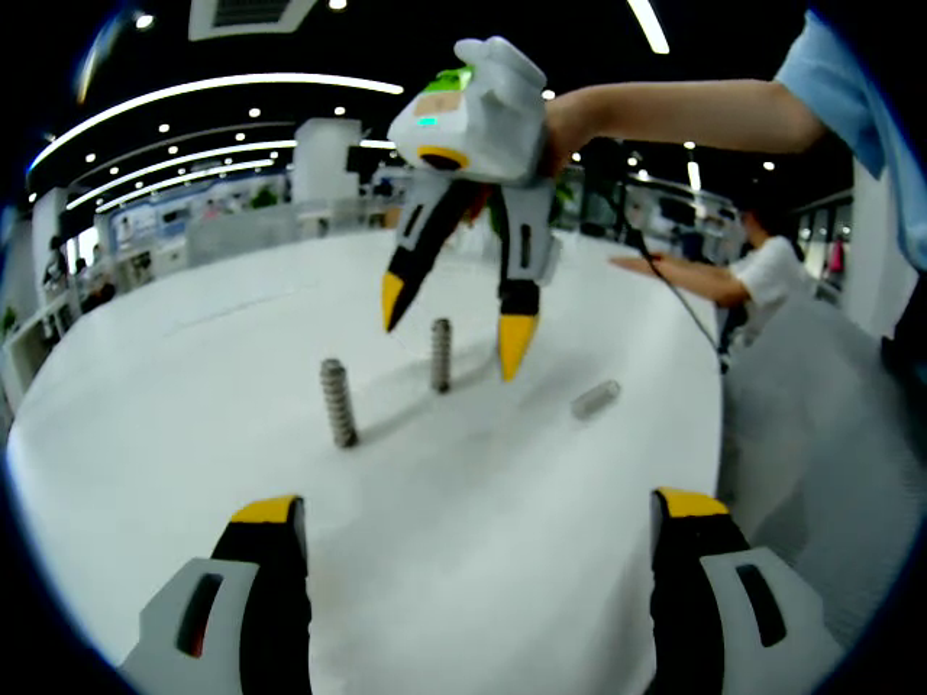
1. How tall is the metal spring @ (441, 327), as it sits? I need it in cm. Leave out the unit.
5.6
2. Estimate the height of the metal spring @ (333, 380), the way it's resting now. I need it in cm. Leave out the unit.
5.7
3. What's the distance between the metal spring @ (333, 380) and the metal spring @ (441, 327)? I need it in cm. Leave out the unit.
8.4
